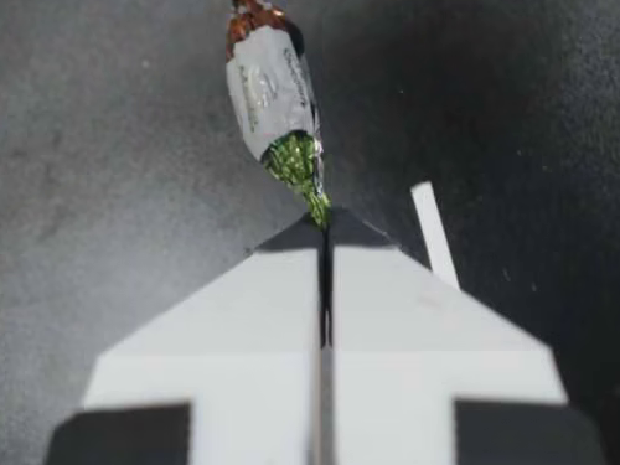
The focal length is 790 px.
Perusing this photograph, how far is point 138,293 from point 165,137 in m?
0.081

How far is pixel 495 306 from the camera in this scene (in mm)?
334

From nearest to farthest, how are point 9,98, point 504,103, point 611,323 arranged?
1. point 611,323
2. point 504,103
3. point 9,98

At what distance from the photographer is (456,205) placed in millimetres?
349

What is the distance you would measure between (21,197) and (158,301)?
0.102 m

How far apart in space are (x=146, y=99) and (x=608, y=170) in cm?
22.9

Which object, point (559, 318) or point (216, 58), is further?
point (216, 58)

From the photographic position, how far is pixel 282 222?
373 millimetres

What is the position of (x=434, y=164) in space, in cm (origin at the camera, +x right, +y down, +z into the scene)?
(5.6, -3.1, 35.6)

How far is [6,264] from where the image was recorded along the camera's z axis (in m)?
0.413

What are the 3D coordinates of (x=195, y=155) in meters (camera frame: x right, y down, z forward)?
(-0.057, -0.038, 0.395)

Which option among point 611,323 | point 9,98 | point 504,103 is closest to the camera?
point 611,323

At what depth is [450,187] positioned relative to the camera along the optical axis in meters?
0.351

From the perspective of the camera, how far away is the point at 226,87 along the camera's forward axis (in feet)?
1.307

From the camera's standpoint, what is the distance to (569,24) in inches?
13.85

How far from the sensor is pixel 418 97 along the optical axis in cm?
36.6

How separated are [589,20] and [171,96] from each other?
20.4 centimetres

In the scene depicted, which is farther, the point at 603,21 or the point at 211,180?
the point at 211,180

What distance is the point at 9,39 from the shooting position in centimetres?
44.7

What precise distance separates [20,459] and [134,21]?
9.13 inches

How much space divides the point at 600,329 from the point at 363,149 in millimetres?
131

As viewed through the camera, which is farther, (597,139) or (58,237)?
(58,237)

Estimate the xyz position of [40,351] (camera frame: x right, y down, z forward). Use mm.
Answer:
(-135, 60, 395)
